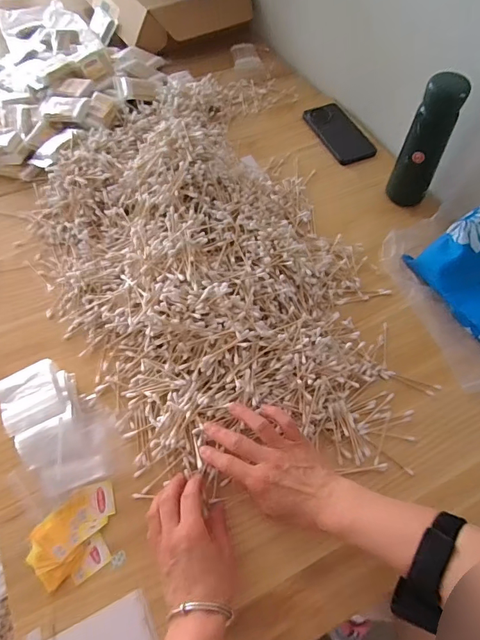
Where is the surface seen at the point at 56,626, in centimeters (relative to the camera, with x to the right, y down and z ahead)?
(-18.1, 30.2, 40.5)

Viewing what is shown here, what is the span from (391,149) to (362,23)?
0.696 ft

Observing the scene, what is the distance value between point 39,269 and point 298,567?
0.520 metres

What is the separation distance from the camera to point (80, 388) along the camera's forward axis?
0.535 meters

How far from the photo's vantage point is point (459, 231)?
0.564m

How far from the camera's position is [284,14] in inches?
33.26

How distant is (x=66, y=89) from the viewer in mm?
736

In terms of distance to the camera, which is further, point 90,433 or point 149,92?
point 149,92

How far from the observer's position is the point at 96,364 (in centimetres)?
54.5

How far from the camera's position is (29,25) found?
0.949m

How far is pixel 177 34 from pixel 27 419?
82.1 cm

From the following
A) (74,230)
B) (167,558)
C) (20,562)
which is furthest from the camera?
(74,230)

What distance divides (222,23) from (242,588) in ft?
3.384

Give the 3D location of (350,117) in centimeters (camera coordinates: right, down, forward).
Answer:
(20.1, -36.8, 75.2)

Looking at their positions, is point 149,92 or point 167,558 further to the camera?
point 149,92

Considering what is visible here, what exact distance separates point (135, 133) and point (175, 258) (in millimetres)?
298

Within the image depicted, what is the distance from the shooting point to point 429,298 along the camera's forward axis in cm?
56.1

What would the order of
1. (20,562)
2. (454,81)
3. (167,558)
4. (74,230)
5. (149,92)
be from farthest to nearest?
(149,92)
(74,230)
(454,81)
(20,562)
(167,558)

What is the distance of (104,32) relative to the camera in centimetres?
92.3

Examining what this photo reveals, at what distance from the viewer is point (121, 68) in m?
0.801

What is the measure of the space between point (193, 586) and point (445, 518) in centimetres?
22.6

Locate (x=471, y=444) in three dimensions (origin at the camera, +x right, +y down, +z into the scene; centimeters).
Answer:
(26.8, 14.4, 47.4)

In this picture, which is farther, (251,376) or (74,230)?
(74,230)
